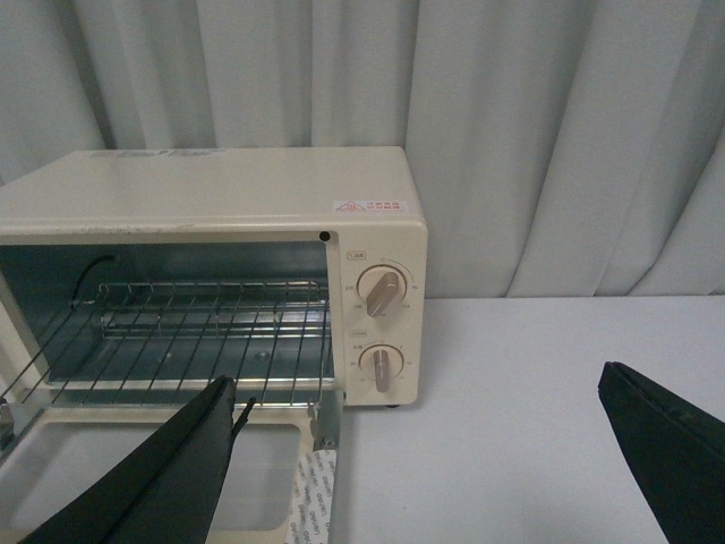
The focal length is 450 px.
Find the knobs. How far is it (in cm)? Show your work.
Pixel: (384, 292)
Opposite edges: (364, 300), (400, 272)
Size in the image = √((400 − 364)² + (300 − 272)²) = 46 px
True size ≈ 3.5 cm
Distance = focal length × true size ÷ size in the image = 450 × 3.5 ÷ 46 = 34.2 cm
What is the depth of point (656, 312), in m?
0.570
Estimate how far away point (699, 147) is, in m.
0.480
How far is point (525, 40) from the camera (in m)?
0.424
